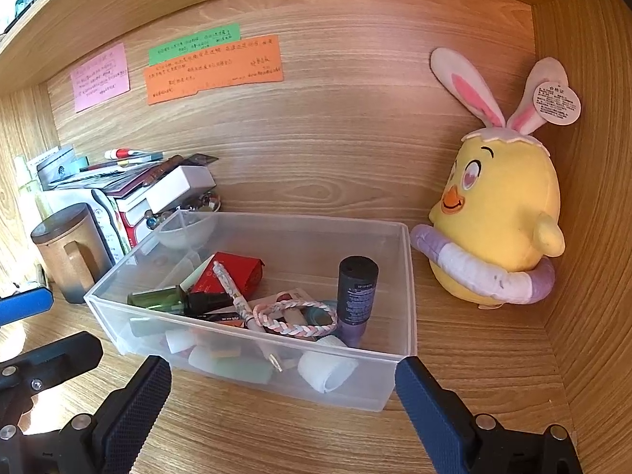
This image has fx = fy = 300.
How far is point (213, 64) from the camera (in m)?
0.30
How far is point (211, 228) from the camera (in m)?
0.33
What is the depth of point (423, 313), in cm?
26.9
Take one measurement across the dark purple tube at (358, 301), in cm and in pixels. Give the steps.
True span ≈ 2.4 cm
Endpoints: (337, 300), (373, 302)
Span in the image = √((373 - 337)² + (302 - 300)²) = 36 px
